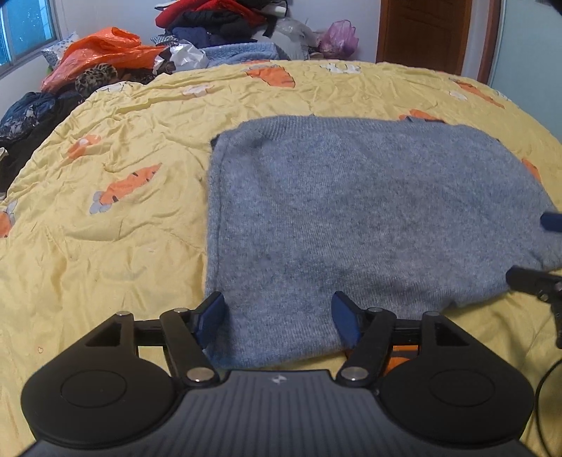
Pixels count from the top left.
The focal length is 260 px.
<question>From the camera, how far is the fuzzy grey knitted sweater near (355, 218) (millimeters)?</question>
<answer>198</answer>
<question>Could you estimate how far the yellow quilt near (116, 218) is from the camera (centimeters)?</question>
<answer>22.3</answer>
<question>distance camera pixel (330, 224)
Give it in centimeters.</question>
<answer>19.7</answer>
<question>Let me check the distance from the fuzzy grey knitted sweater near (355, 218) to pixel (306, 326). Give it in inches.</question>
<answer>3.6</answer>
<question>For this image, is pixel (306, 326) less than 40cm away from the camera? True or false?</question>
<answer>True.</answer>
